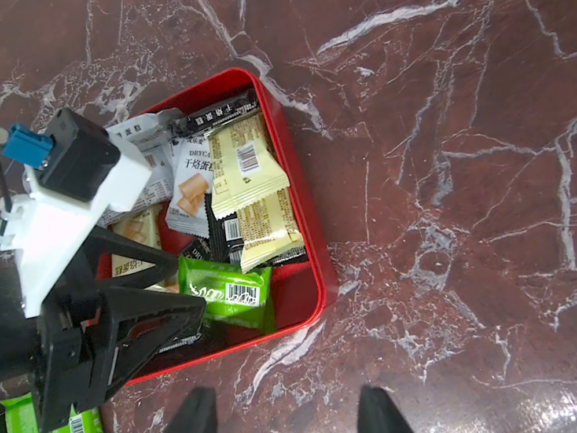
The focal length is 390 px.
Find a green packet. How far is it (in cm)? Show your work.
Pixel: (238, 294)
Opposite edges: (179, 289), (270, 299)
Size in the image = sqrt((270 - 179)^2 + (299 - 289)^2) = 92 px
Actual size: about 6.9 cm
Distance = focal length * actual size / size in the image = 390 * 6.9 / 92 = 29.2 cm
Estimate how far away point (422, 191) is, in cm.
29.9
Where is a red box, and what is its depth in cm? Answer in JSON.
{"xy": [303, 285], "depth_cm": 31.2}
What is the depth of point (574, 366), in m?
0.256
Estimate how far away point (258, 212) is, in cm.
28.4
